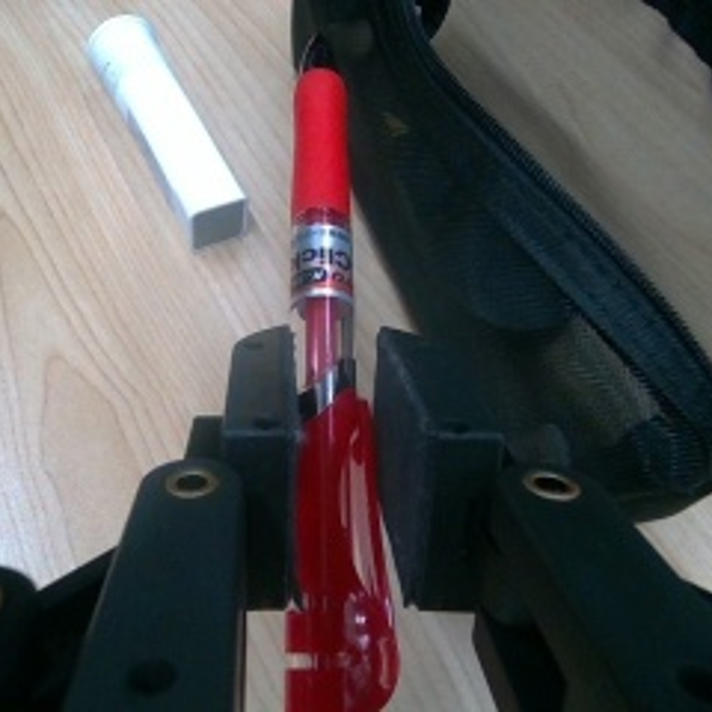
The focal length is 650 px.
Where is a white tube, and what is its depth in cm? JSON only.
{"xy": [170, 126], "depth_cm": 20.7}
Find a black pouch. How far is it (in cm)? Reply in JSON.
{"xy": [591, 253], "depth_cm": 12.0}
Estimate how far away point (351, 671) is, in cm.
8.7
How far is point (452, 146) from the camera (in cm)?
13.6
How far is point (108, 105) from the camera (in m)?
0.239
